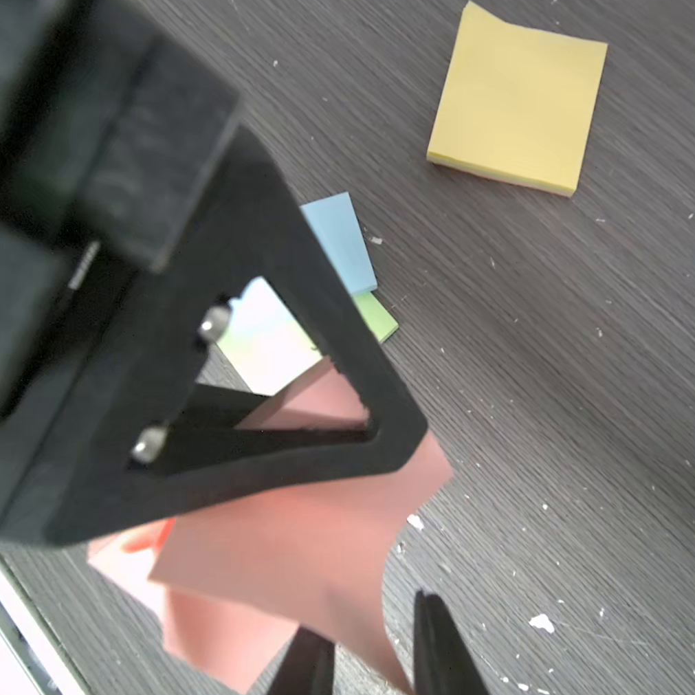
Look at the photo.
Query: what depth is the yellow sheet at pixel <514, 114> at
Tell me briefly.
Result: The camera is separated from the yellow sheet at pixel <514, 114> by 232 millimetres.
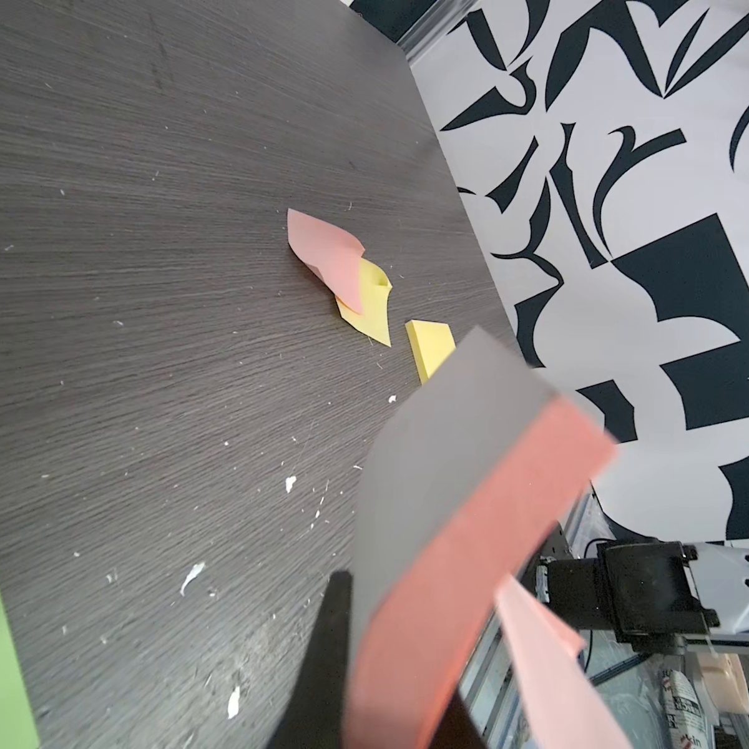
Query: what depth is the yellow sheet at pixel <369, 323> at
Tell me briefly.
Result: The camera is separated from the yellow sheet at pixel <369, 323> by 385 millimetres.
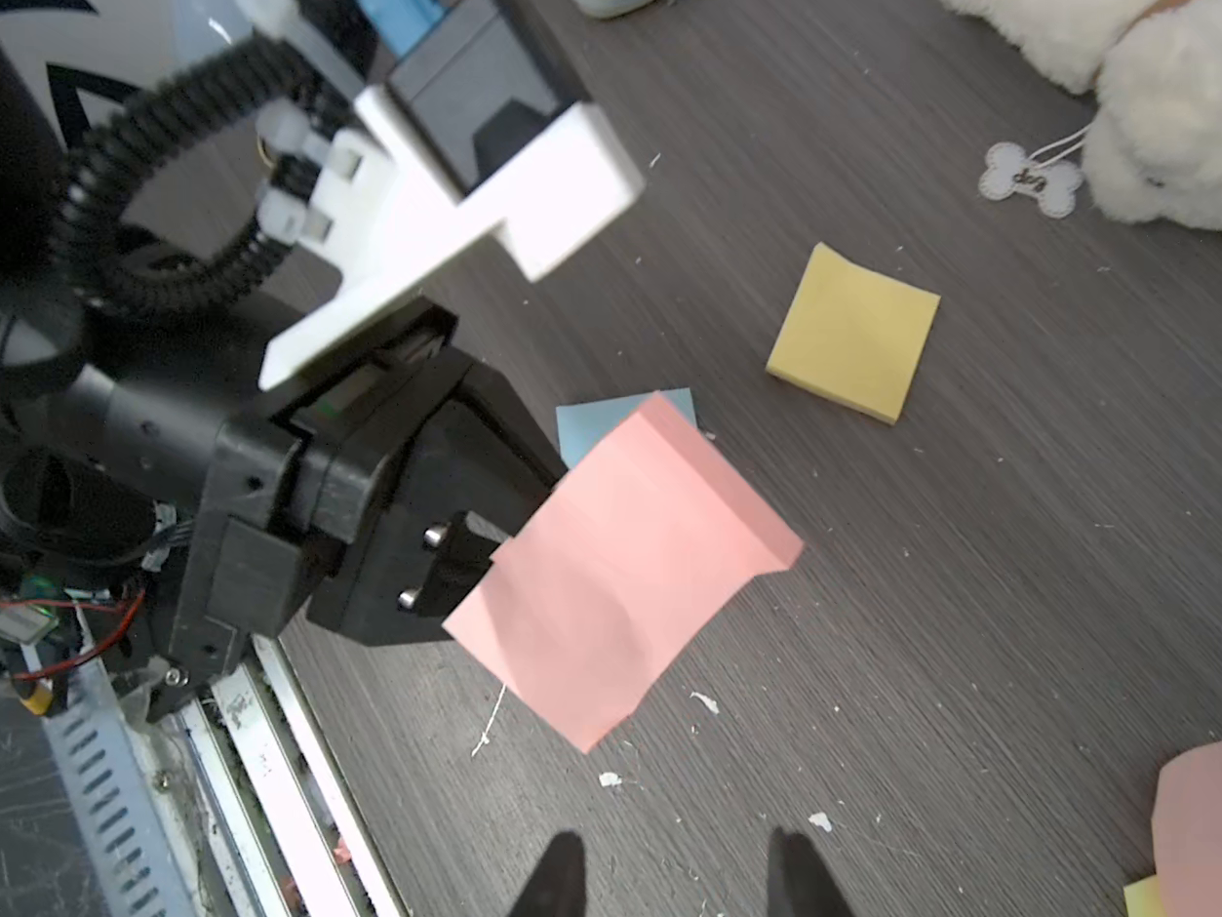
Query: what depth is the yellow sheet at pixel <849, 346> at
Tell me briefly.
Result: The camera is separated from the yellow sheet at pixel <849, 346> by 362 millimetres.
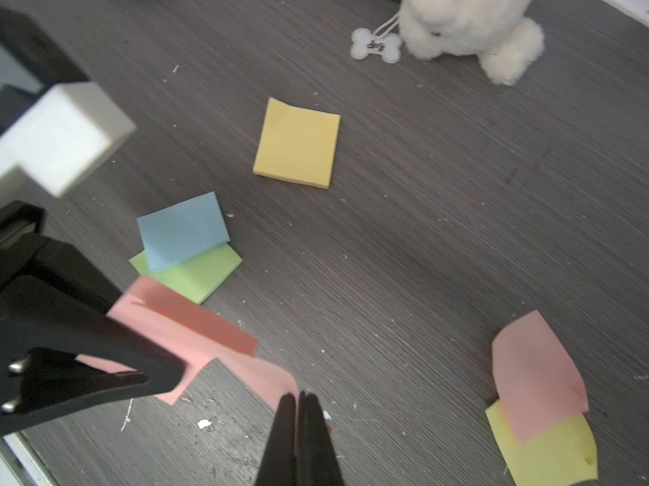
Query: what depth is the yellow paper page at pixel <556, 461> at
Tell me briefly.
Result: The camera is separated from the yellow paper page at pixel <556, 461> by 244 millimetres.
